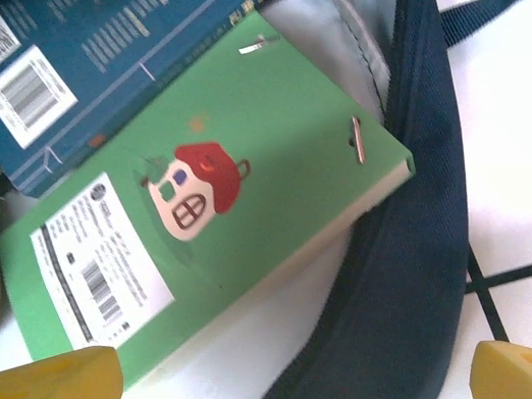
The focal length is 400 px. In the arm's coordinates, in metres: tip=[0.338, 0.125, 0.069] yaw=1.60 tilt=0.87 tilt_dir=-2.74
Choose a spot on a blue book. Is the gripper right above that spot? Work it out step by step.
Blue book: at (93, 49)
Going straight down, the gripper lands at: (348, 360)
Offset right in the image ≈ -0.084 m
Offset up in the image ≈ 0.119 m
Image right, in the arm's axes = (cos(yaw), sin(yaw)) = (cos(1.60), sin(1.60)) = (-0.029, 1.000)
Image up, in the arm's axes = (-sin(yaw), cos(yaw)) = (-1.000, -0.029)
Move = offset right × image right + offset up × image up = -0.084 × (-0.029, 1.000) + 0.119 × (-1.000, -0.029) = (-0.117, -0.087) m
Target = tip + move = (0.338, 0.125) + (-0.117, -0.087) = (0.221, 0.038) m
Distance to move = √((-0.117)² + (-0.087)²) = 0.146 m
Lined up (within 0.02 m)? 0.146 ≥ 0.02, so no
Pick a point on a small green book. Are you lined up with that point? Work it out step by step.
Small green book: at (205, 202)
Going straight down, the gripper lands at: (348, 360)
Offset right in the image ≈ -0.039 m
Offset up in the image ≈ 0.053 m
Image right, in the arm's axes = (cos(yaw), sin(yaw)) = (cos(1.60), sin(1.60)) = (-0.029, 1.000)
Image up, in the arm's axes = (-sin(yaw), cos(yaw)) = (-1.000, -0.029)
Move = offset right × image right + offset up × image up = -0.039 × (-0.029, 1.000) + 0.053 × (-1.000, -0.029) = (-0.052, -0.041) m
Target = tip + move = (0.338, 0.125) + (-0.052, -0.041) = (0.286, 0.084) m
Distance to move = √((-0.052)² + (-0.041)²) = 0.066 m
Lined up (within 0.02 m)? 0.066 ≥ 0.02, so no
